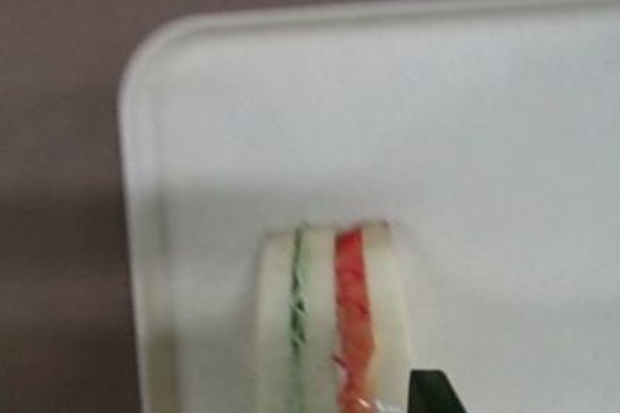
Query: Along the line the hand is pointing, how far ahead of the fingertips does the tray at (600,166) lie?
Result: 10.5 centimetres forward.
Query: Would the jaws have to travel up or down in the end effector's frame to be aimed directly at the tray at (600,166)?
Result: Up.
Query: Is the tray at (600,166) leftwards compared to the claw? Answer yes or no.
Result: No.
